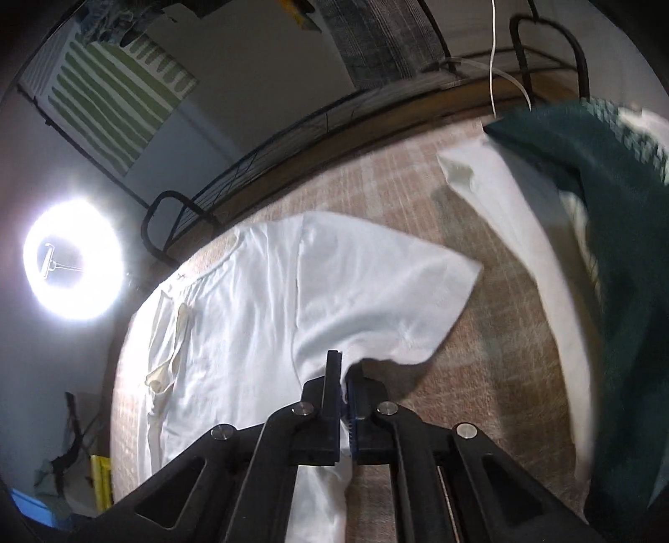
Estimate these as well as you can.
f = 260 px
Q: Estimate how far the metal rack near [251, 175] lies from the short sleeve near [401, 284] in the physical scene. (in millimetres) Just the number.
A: 690
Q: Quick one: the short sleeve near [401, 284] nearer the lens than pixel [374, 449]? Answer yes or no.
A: no
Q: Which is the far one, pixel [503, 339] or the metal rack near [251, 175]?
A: metal rack near [251, 175]
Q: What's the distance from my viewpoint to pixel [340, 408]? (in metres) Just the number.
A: 0.083
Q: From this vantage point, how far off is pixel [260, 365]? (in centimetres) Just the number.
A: 17.0
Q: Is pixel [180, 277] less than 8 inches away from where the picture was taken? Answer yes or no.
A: no
